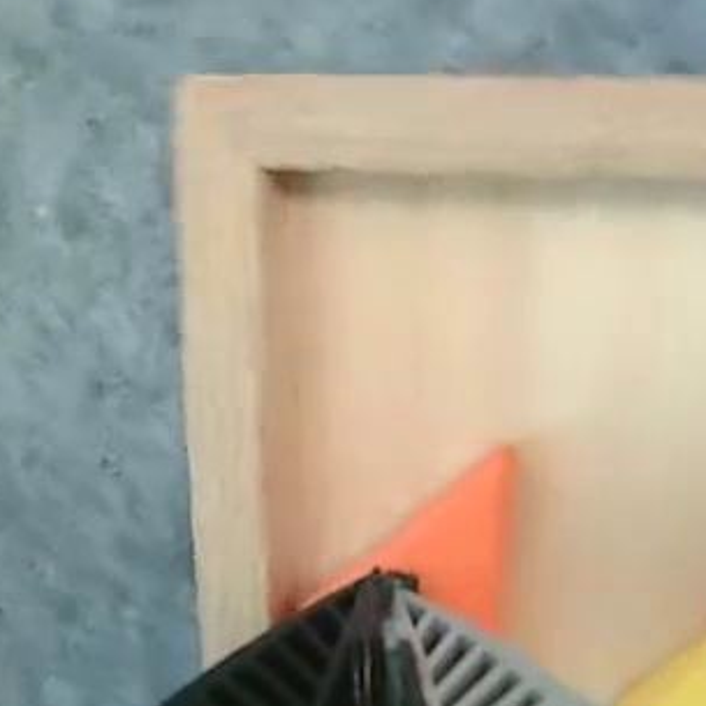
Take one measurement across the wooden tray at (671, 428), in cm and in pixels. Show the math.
Real size: about 6.4 cm
Endpoints: (670, 652), (674, 82)
Size in pixels = sqrt((674 - 670)^2 + (652 - 82)^2) = 570 px
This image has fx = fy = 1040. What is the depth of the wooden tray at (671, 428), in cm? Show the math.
Distance = focal length * real size / size in pixels = 1040 * 6.4 / 570 = 11.7 cm
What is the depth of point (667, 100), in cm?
10.3
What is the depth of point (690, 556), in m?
0.12
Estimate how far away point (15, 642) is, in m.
0.15
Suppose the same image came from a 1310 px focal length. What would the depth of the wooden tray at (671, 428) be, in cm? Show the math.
Distance = focal length * real size / size in pixels = 1310 * 6.4 / 570 = 14.7 cm
